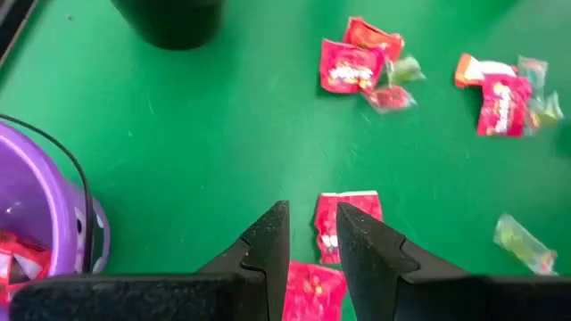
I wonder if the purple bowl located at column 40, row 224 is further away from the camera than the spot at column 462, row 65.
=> no
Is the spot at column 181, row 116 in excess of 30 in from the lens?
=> no
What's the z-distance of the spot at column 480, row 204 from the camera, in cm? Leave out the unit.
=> 35.1
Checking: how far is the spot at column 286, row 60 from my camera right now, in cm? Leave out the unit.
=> 34.6
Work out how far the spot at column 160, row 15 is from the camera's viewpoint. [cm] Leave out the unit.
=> 25.4
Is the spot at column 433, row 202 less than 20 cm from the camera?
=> no
